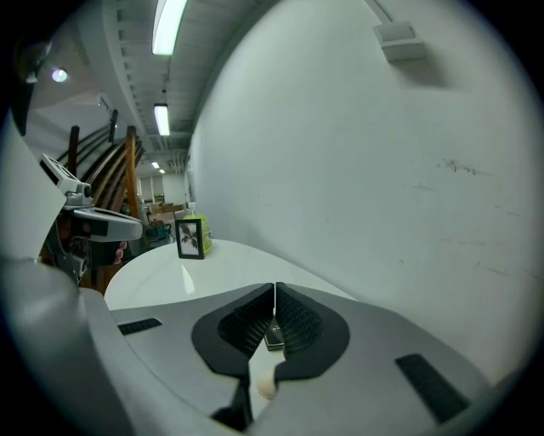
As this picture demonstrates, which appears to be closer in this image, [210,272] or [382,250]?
[382,250]

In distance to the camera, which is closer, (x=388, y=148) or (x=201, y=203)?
(x=388, y=148)

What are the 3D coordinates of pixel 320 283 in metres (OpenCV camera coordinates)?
(0.124, 0.178, 0.334)

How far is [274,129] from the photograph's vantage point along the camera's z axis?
40.6 cm

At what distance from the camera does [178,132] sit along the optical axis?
94.05 inches

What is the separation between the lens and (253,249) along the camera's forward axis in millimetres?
533

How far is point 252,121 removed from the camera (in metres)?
0.50

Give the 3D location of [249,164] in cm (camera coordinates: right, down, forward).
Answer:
(-12.6, -26.3, 57.9)

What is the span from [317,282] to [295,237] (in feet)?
0.51

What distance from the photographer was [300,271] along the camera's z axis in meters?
0.39

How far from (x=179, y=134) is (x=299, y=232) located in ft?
12.77

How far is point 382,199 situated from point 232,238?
91.3cm

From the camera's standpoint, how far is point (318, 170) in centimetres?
31.4

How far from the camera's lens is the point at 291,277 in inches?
14.40

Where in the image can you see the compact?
[274,336]

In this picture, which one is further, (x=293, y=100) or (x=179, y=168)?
(x=179, y=168)

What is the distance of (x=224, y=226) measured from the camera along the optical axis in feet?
3.41

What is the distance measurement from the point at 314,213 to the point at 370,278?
216 millimetres
